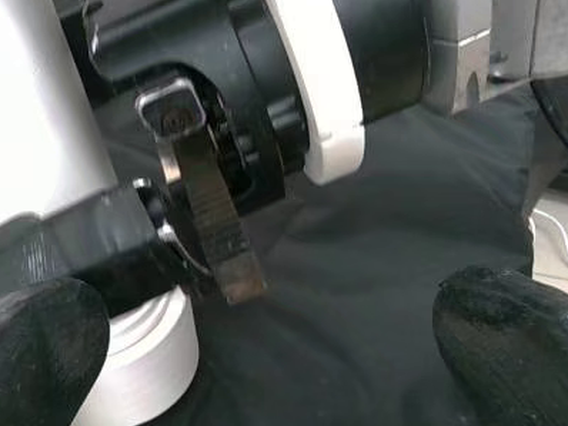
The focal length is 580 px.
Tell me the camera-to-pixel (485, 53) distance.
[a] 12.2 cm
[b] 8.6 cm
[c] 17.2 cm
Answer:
[a] 12.2 cm
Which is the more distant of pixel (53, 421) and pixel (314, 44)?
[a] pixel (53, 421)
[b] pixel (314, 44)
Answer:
[b] pixel (314, 44)
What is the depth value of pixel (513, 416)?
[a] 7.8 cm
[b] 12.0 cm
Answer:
[a] 7.8 cm
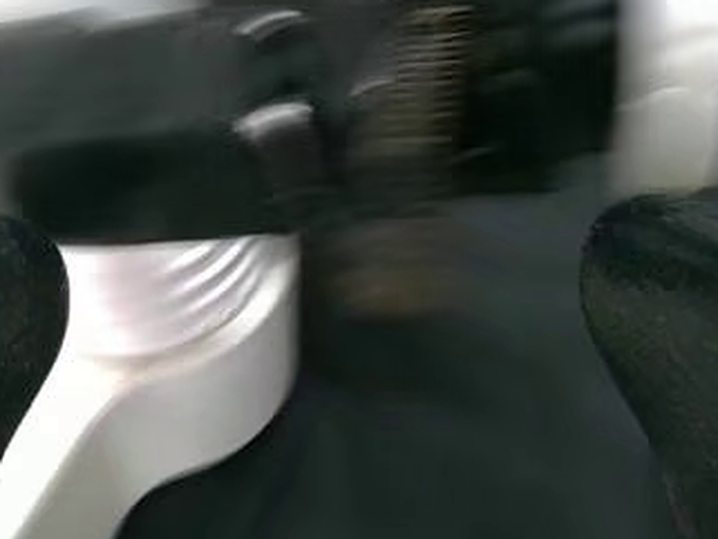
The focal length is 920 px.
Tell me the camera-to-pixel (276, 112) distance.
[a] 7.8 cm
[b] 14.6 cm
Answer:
[a] 7.8 cm
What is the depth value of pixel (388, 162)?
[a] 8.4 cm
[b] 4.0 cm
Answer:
[a] 8.4 cm
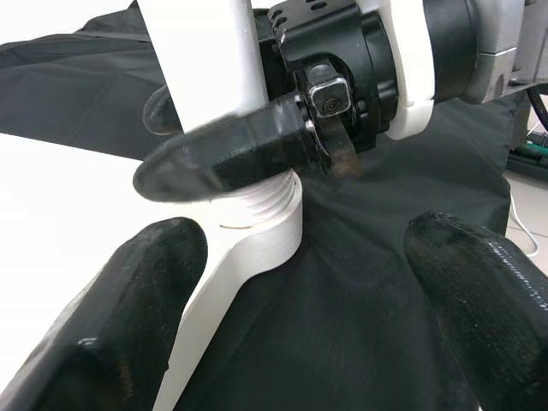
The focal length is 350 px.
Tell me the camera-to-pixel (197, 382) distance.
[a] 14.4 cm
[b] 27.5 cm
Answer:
[a] 14.4 cm
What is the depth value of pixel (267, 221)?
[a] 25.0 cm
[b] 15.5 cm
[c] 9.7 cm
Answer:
[b] 15.5 cm
